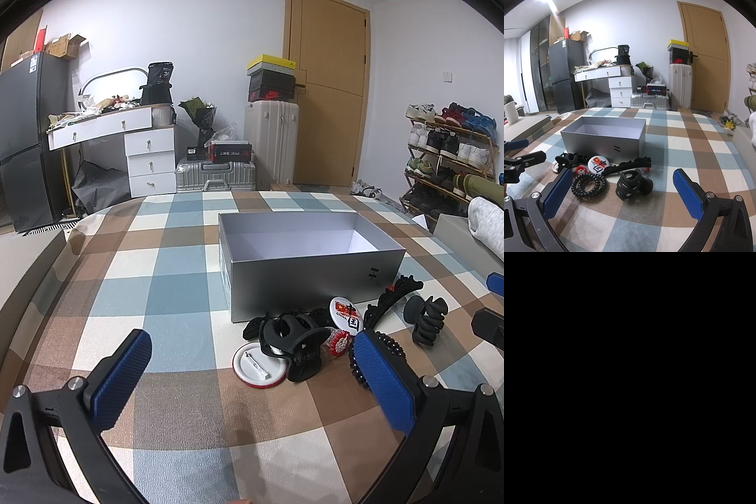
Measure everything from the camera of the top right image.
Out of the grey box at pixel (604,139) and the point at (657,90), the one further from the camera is the point at (657,90).
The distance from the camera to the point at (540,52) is 162 centimeters.
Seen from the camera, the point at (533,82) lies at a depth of 196 centimeters.
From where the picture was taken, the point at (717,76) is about 154 centimeters away.
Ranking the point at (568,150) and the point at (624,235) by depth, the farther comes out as the point at (568,150).
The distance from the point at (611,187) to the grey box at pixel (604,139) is 9 centimeters.
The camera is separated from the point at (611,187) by 18 centimeters.
